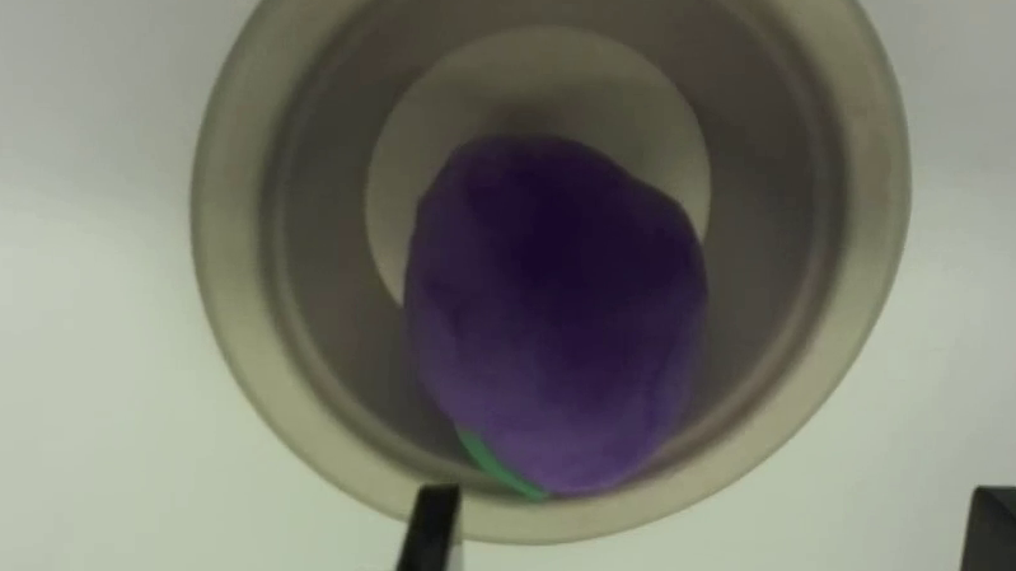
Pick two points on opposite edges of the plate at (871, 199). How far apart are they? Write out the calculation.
Physical span ≈ 15.9 cm
Edge pixels: (192, 244), (903, 244)
Apparent span = 903 − 192 = 711 px
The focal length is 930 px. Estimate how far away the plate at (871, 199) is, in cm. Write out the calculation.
Depth = focal length × physical span / apparent span = 930 × 15.9 / 711 = 20.8 cm
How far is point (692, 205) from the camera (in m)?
0.243
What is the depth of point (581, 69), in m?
0.224
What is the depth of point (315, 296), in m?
0.220
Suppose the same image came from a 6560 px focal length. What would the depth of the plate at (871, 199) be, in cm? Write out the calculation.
Depth = focal length × physical span / apparent span = 6560 × 15.9 / 711 = 146.7 cm
